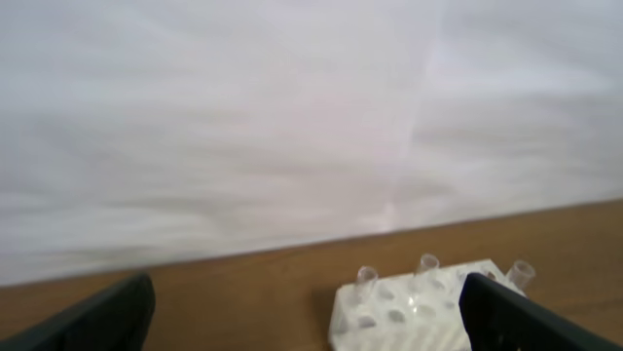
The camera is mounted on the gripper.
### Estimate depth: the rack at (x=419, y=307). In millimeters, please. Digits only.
283

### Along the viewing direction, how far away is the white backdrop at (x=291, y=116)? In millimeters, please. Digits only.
334

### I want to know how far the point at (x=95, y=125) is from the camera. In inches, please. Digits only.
11.5

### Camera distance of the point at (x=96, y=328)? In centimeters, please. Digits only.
7.5

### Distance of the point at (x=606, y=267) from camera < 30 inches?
Yep

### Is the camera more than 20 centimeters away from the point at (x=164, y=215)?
Yep

